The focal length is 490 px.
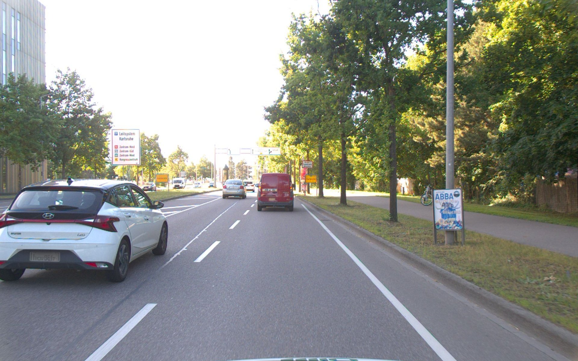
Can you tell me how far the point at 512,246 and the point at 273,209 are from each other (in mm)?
14794

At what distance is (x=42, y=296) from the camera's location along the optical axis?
6145 millimetres

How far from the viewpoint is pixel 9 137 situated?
43447mm

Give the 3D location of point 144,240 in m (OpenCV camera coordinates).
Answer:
(-2.51, 1.00, 8.18)

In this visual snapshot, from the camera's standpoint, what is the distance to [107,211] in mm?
6611

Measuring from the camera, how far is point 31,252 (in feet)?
19.0

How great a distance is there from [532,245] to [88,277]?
8.44 meters

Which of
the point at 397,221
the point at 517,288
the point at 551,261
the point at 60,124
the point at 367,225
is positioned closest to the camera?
the point at 517,288

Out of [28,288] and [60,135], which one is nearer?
[28,288]

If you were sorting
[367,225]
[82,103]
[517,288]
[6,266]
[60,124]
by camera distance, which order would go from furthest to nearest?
1. [82,103]
2. [60,124]
3. [367,225]
4. [517,288]
5. [6,266]

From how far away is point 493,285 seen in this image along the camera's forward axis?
20.8 ft

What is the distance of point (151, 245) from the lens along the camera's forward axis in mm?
8710

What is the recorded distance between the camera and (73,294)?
6.17 m

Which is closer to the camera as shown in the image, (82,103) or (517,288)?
(517,288)

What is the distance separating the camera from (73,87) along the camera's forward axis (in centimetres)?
5242

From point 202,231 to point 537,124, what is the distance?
1236 cm

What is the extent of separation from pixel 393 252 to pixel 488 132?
19.3 metres

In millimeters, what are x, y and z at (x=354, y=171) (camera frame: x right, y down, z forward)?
(8843, -793, 70279)

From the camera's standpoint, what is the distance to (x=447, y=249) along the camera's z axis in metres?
9.70

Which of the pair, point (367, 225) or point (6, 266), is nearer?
point (6, 266)

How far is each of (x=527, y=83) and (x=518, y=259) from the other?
486 inches

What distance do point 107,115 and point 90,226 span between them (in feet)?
182

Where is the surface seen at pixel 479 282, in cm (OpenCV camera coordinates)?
(251, 136, 659)
